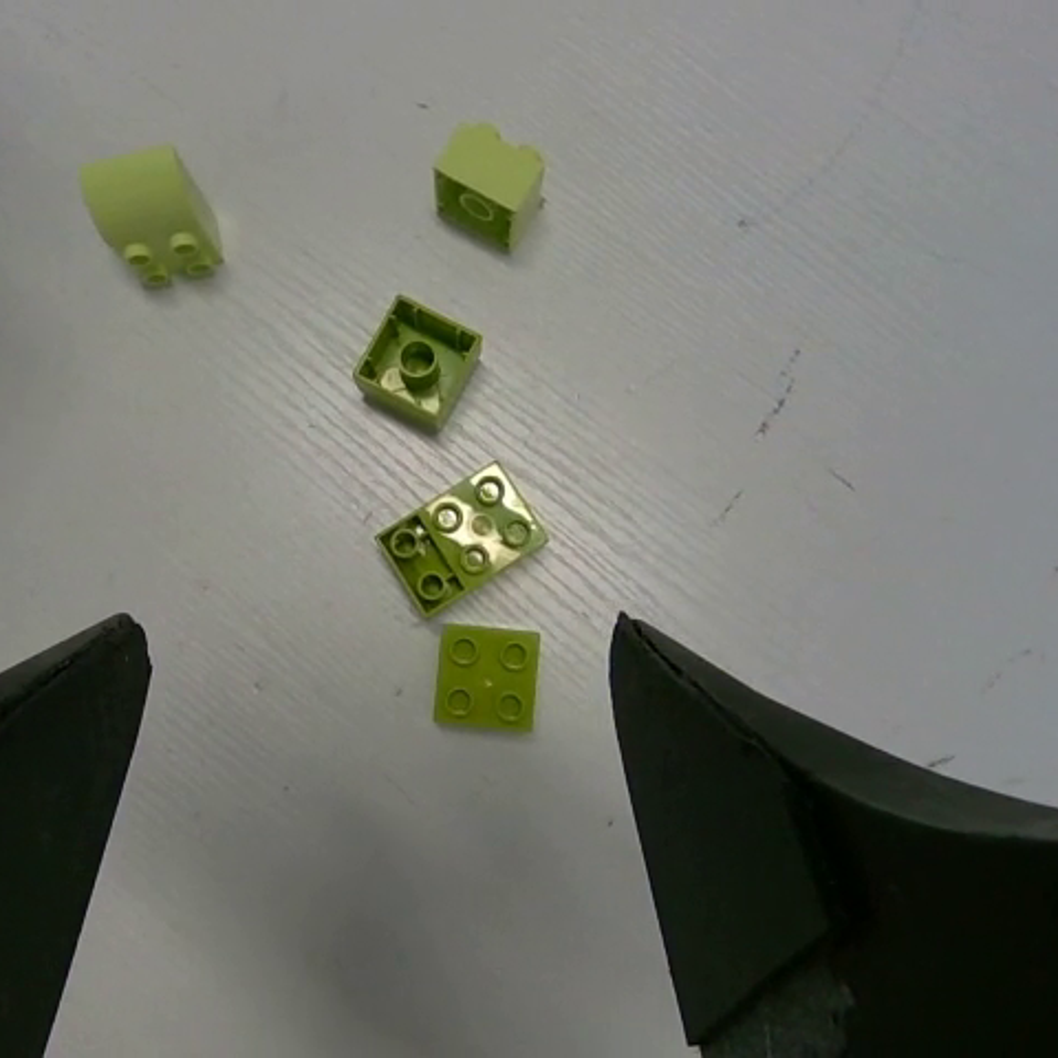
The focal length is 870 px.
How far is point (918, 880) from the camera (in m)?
0.061
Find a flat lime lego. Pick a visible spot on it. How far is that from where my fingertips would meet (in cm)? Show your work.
Where the fingertips would meet: pixel (376, 638), depth ≈ 14.9 cm
Flat lime lego: pixel (488, 675), depth ≈ 27.5 cm
Ahead = object depth - fingertip depth = 27.5 - 14.9 = 12.6 cm
Right of the fingertips ≈ 3.0 cm
Down from the fingertips ≈ 2.6 cm
Distance = √(ahead² + right² + down²) = √(12.6² + 3.0² + 2.6²) = 13.2 cm
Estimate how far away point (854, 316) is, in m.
0.300
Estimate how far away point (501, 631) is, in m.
0.276
